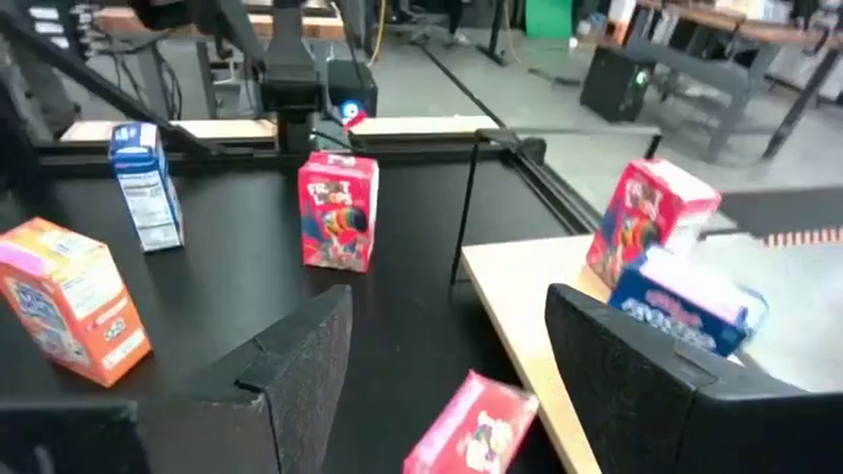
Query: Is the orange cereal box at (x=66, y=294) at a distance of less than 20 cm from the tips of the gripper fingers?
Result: no
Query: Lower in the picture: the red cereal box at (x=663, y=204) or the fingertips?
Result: the fingertips
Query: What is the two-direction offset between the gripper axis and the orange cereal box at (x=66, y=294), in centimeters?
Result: left 25.0 cm; down 8.3 cm
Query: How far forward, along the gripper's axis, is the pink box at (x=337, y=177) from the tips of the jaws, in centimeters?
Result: approx. 31.9 cm
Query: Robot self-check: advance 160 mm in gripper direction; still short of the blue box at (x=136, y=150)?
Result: yes
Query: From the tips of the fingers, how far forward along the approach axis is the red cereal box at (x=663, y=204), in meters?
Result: approx. 0.261 m
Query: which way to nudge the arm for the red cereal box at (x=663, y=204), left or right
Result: right
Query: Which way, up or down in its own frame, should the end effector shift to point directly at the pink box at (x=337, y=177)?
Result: down
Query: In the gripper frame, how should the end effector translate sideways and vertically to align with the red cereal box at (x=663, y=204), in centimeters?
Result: right 20.1 cm; down 5.0 cm
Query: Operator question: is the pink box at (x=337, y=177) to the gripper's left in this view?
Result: yes
